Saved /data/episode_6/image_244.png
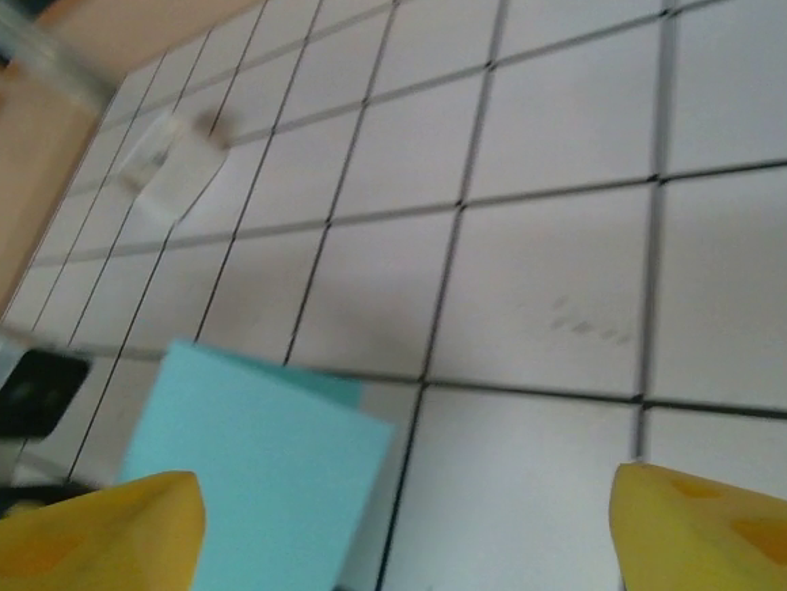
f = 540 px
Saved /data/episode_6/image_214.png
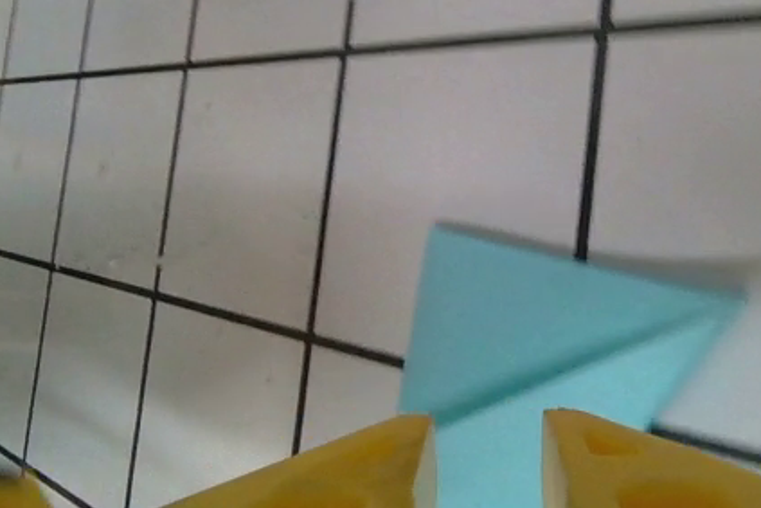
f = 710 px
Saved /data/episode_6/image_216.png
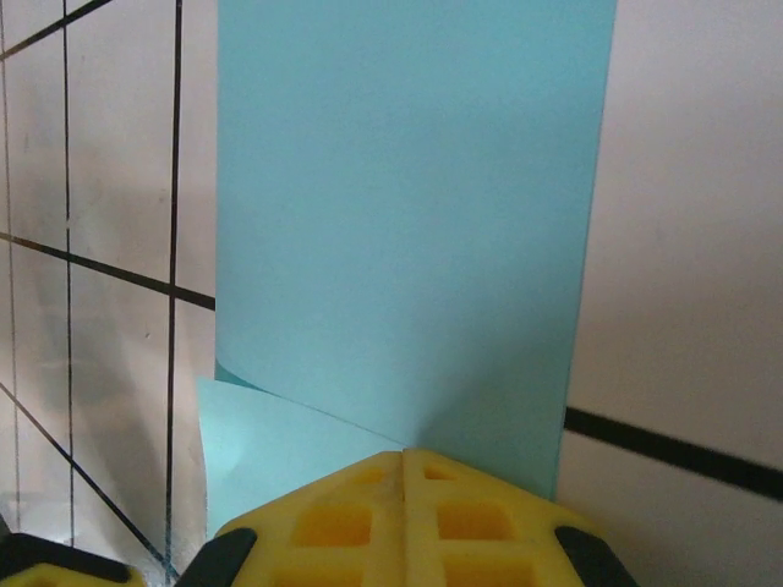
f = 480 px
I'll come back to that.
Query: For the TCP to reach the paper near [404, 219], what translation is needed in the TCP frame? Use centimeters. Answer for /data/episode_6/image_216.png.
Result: 0.0 cm right; 4.4 cm up; 2.3 cm forward
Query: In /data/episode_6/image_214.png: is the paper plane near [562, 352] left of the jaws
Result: nope
